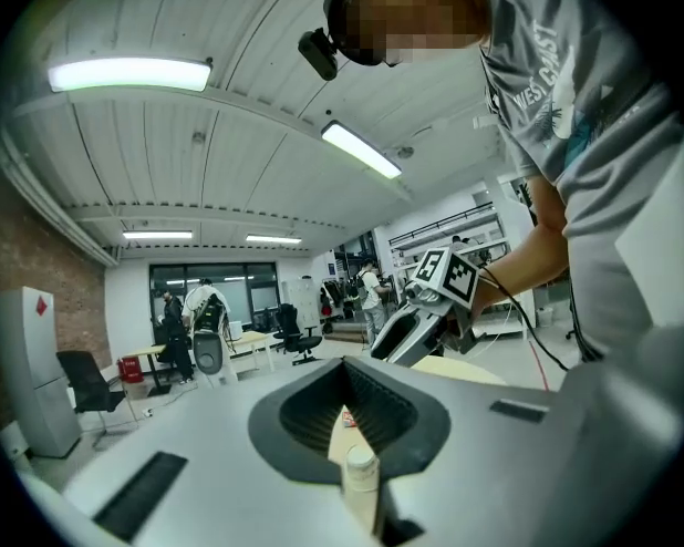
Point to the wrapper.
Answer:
(345,416)

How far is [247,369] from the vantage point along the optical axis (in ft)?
9.58

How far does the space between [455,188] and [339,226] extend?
9.864 ft

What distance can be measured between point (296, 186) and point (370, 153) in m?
1.40

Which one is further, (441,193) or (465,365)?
(441,193)

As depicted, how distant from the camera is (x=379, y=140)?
1801mm

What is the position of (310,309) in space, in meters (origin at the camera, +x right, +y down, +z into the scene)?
(-1.004, 1.147, 5.225)

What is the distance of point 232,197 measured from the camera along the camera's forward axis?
7.618 feet

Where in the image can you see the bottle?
(359, 470)

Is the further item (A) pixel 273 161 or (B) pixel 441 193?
(B) pixel 441 193

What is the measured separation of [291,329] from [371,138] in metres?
3.16

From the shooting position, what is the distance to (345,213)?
3865mm

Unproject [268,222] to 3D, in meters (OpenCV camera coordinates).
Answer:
(-1.501, -1.053, 3.194)

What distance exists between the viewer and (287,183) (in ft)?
7.78

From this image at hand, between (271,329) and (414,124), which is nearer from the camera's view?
(414,124)

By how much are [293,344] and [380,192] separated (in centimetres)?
326.5

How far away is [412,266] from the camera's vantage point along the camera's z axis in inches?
115.62

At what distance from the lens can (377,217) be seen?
4060mm

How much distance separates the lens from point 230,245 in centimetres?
416.9
